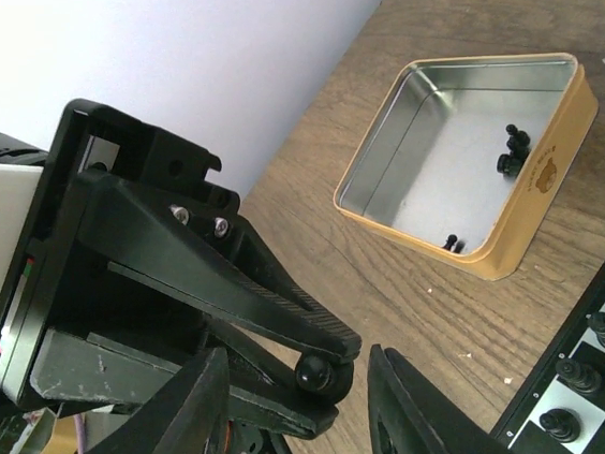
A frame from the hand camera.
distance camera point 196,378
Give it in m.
0.075 meters
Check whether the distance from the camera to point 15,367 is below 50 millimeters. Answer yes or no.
no
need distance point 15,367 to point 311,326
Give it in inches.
3.5 inches
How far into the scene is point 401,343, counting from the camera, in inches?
15.3 inches
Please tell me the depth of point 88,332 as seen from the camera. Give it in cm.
11.7 centimeters
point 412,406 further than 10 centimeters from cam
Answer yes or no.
no
